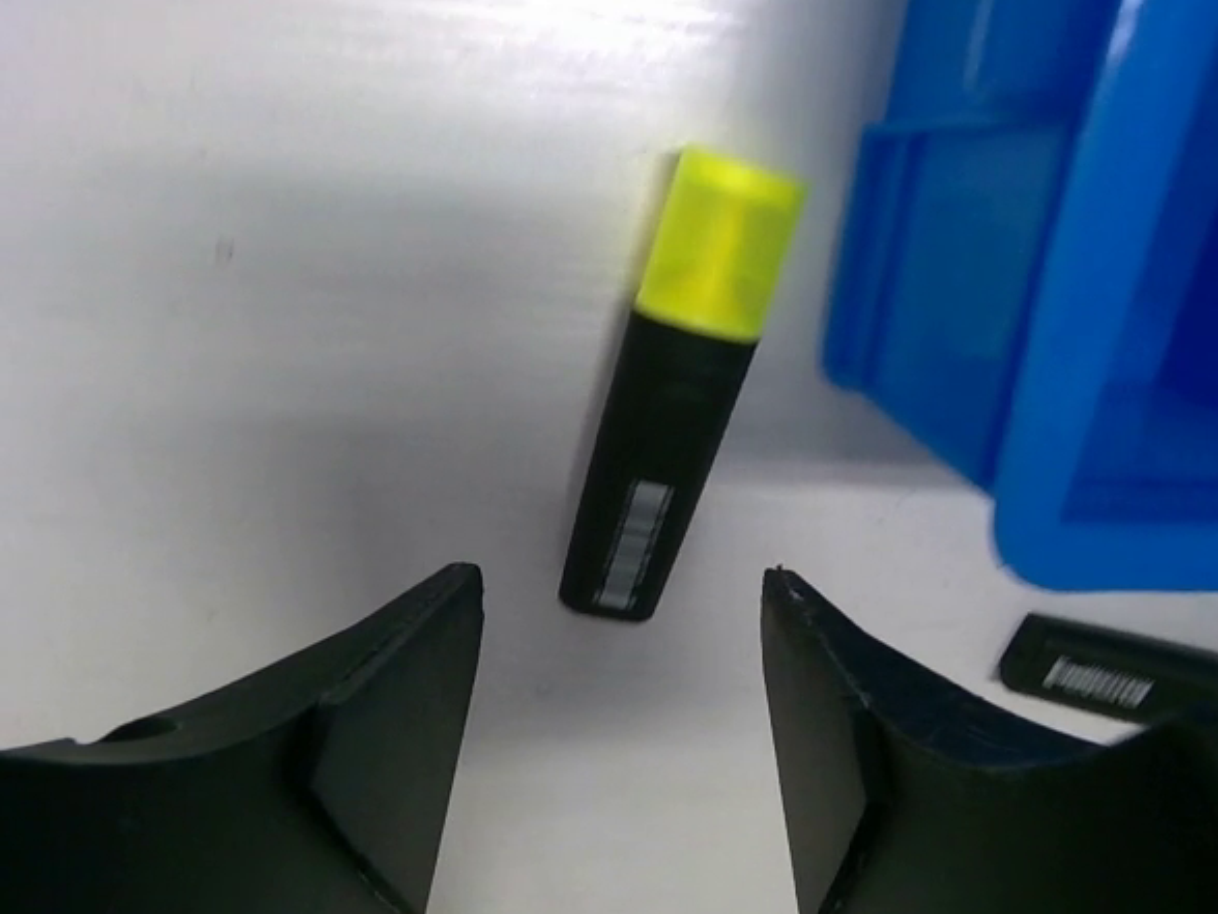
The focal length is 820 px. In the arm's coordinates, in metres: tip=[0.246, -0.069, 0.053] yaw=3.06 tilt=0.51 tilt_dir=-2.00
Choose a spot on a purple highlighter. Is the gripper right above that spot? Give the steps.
Purple highlighter: at (1125, 676)
Spot straight below the gripper: (596, 510)
Gap right in the image ~ 0.146 m
Gap up in the image ~ -0.062 m
Image right, in the arm's axes = (cos(yaw), sin(yaw)) = (cos(3.06), sin(3.06)) = (-0.997, 0.082)
Image up, in the arm's axes = (-sin(yaw), cos(yaw)) = (-0.082, -0.997)
Move = gap right * image right + gap up * image up = 0.146 * (-0.997, 0.082) + (-0.062) * (-0.082, -0.997) = (-0.140, 0.074) m
Target = tip + move = (0.246, -0.069) + (-0.140, 0.074) = (0.106, 0.005) m
Length of the move = sqrt((-0.140)**2 + 0.074**2) = 0.158 m
Lined up (within 0.02 m)? 0.158 >= 0.02, so no
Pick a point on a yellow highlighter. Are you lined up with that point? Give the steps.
Yellow highlighter: at (730, 210)
Spot straight below the gripper: (596, 510)
Gap right in the image ~ 0.027 m
Gap up in the image ~ 0.062 m
Image right, in the arm's axes = (cos(yaw), sin(yaw)) = (cos(3.06), sin(3.06)) = (-0.997, 0.082)
Image up, in the arm's axes = (-sin(yaw), cos(yaw)) = (-0.082, -0.997)
Move = gap right * image right + gap up * image up = 0.027 * (-0.997, 0.082) + 0.062 * (-0.082, -0.997) = (-0.032, -0.060) m
Target = tip + move = (0.246, -0.069) + (-0.032, -0.060) = (0.214, -0.129) m
Length of the move = sqrt((-0.032)**2 + (-0.060)**2) = 0.068 m
Lined up (within 0.02 m)? 0.068 >= 0.02, so no
